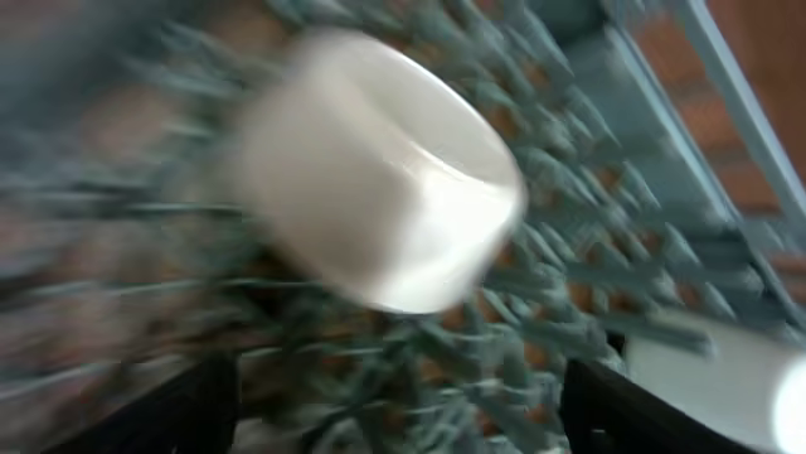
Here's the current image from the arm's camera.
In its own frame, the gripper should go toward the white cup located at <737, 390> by 190 mm to the right and 108 mm down.
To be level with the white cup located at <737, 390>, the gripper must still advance 99 mm.
